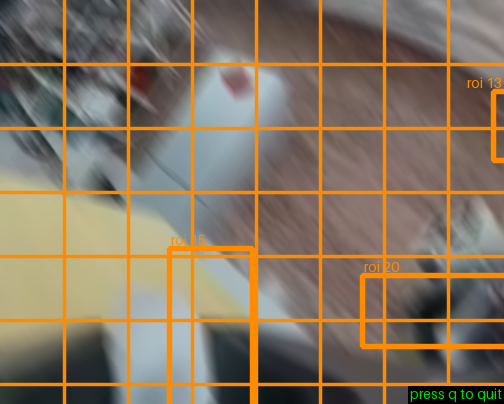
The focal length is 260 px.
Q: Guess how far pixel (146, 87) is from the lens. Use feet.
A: 8.2
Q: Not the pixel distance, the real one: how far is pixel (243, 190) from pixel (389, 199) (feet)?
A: 3.2
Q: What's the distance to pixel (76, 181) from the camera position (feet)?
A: 6.1
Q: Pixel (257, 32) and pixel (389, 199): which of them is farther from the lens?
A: pixel (257, 32)
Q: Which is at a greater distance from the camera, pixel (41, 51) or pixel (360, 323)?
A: pixel (41, 51)
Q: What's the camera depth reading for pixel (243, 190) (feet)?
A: 6.5
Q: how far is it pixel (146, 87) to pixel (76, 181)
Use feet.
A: 4.3
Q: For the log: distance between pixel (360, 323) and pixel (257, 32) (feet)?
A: 8.0
